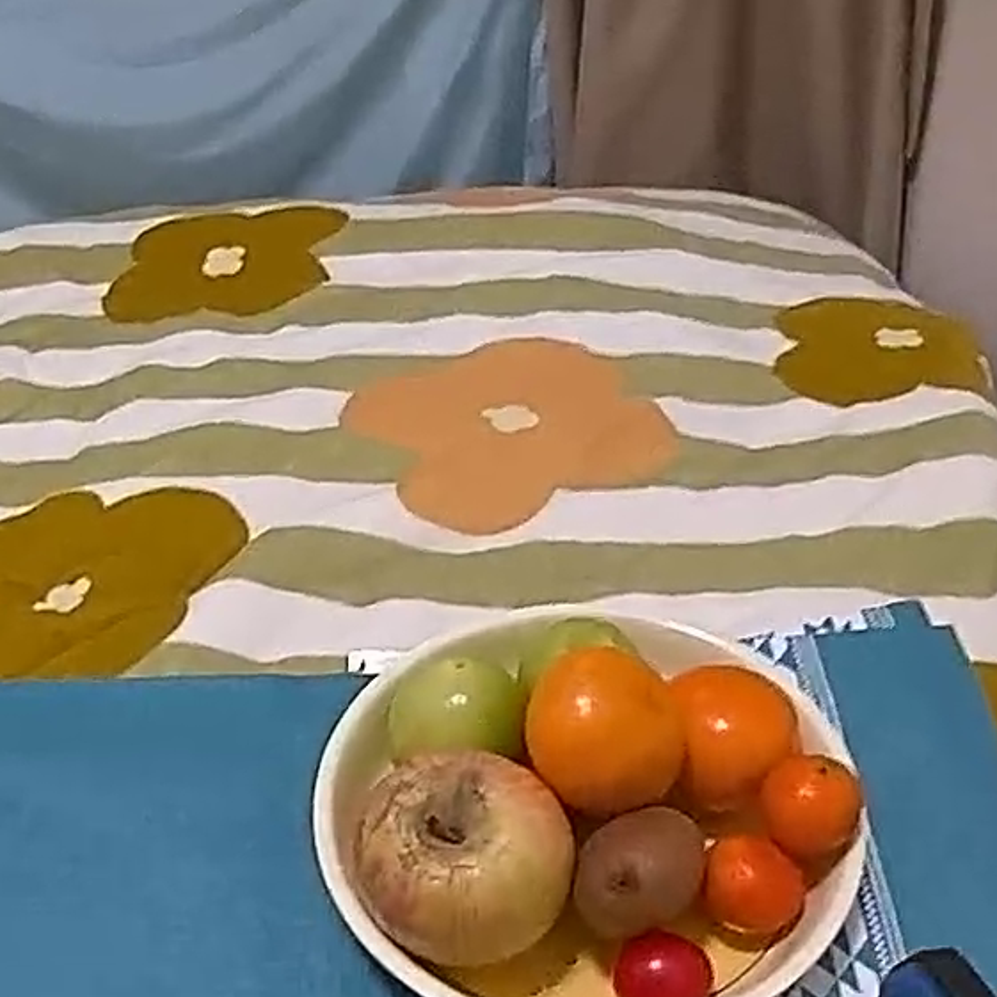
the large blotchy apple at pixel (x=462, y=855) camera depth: 332 millimeters.
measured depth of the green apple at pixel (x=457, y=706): 393 millimeters.
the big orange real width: 52 millimeters.
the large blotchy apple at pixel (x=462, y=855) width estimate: 68 millimeters.
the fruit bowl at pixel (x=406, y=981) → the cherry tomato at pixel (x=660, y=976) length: 81 millimeters.
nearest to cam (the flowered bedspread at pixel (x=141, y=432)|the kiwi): The kiwi.
